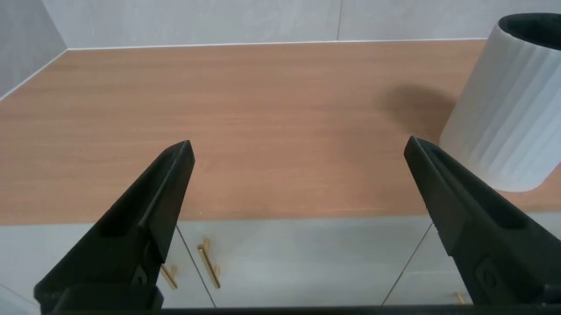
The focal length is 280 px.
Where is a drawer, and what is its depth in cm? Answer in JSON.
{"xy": [312, 262], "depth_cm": 52.2}
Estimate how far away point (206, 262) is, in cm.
46.4
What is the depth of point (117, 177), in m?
0.448
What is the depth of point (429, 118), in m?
0.554
